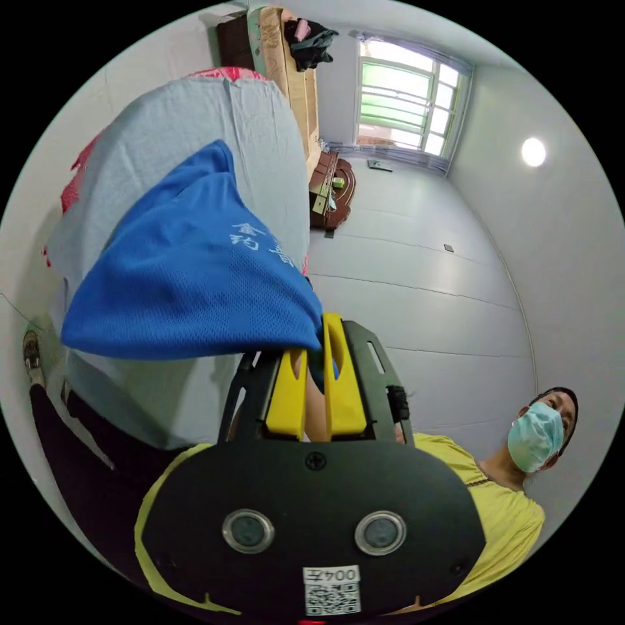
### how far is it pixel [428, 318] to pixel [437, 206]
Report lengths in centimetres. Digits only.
212.6

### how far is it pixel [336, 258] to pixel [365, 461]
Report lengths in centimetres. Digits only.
179.6

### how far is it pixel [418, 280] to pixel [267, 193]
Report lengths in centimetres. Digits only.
164.6

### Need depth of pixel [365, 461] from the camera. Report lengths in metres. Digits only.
0.044

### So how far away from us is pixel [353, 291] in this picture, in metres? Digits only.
1.565

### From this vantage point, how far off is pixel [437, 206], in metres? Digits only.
2.201

